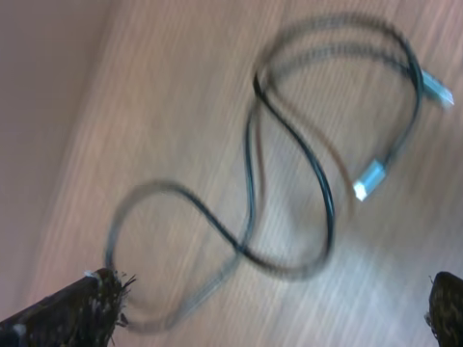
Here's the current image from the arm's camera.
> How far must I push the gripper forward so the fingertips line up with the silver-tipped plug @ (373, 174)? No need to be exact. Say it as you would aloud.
fourteen centimetres
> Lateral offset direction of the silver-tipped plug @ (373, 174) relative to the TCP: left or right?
right
